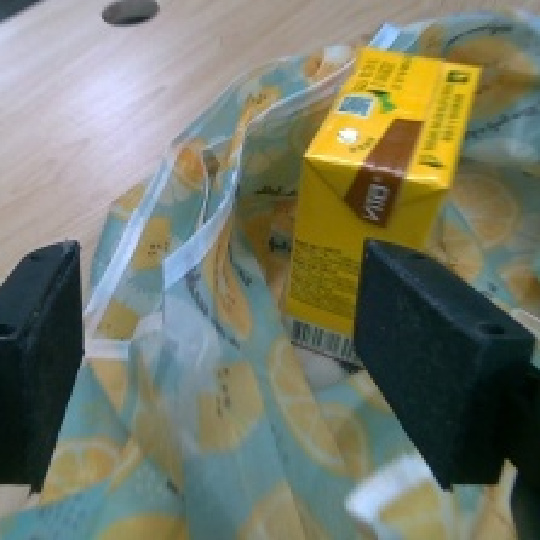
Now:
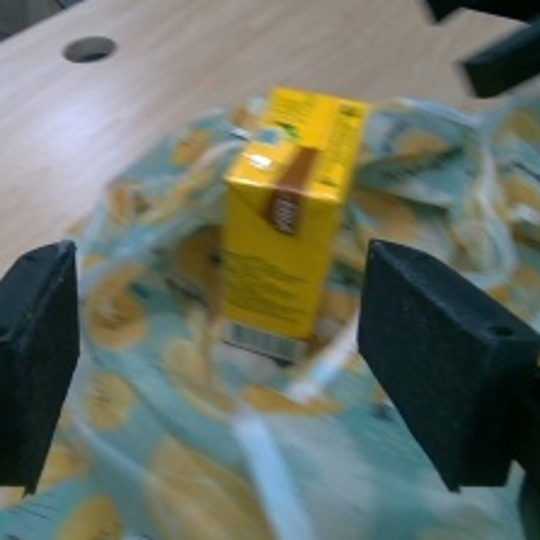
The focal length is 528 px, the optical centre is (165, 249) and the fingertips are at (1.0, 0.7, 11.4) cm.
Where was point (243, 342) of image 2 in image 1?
[302, 340]
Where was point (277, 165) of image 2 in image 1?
[367, 140]
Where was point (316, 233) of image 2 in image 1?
[409, 223]
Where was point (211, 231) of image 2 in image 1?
[273, 211]
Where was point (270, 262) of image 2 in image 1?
[346, 254]
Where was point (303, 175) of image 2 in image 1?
[401, 153]
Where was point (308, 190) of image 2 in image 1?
[406, 171]
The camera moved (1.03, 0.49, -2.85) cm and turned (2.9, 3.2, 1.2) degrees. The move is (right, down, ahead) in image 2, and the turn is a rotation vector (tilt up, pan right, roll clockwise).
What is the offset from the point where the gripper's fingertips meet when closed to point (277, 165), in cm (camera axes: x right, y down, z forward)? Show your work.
In image 1: (367, 140)
Lens distortion: small
Corrected for the turn = (367, 140) rotated by (-2.9, -3.2, -1.2) degrees = (330, 166)
Parallax in x = 330 − 277 = 53 px
Pixels from centre = 330 − 165 = 165 px
Depth = (focal length × move right − pixels from centre × move ahead) ÷ parallax = (528 × 1.03 − 165 × (-2.85)) ÷ 53 = (543.84 − (-470.25)) ÷ 53 = 1014.09 ÷ 53 = 19.1 cm
Right of the camera = (x − centre x) × depth ÷ focal length = (277 − 165) × 19.1 ÷ 528 = 4.1 cm
Down from the camera = (y − centre y) × depth ÷ focal length = (165 − 249) × 19.1 ÷ 528 = -3.0 cm
From the fingertips = (right, down, depth) − fingertips = (4.1, -3.0, 19.1) − (1.0, 0.7, 11.4) = (3.1, -3.7, 7.7) cm
Between the fingers? no
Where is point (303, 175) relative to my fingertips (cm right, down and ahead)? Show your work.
In image 1: (401, 153)
Lens distortion: small
Corrected for the turn = (401, 153) rotated by (-2.9, -3.2, -1.2) degrees = (363, 178)
Parallax in x = 363 − 303 = 60 px
Pixels from centre = 363 − 165 = 198 px
Depth = (focal length × move right − pixels from centre × move ahead) ÷ parallax = (528 × 1.03 − 198 × (-2.85)) ÷ 60 = (543.84 − (-564.3)) ÷ 60 = 1108.14 ÷ 60 = 18.5 cm
Right of the camera = (x − centre x) × depth ÷ focal length = (303 − 165) × 18.5 ÷ 528 = 4.8 cm
Down from the camera = (y − centre y) × depth ÷ focal length = (175 − 249) × 18.5 ÷ 528 = -2.6 cm
From the fingertips = (right, down, depth) − fingertips = (4.8, -2.6, 18.5) − (1.0, 0.7, 11.4) = (3.8, -3.3, 7.1) cm
Between the fingers? no
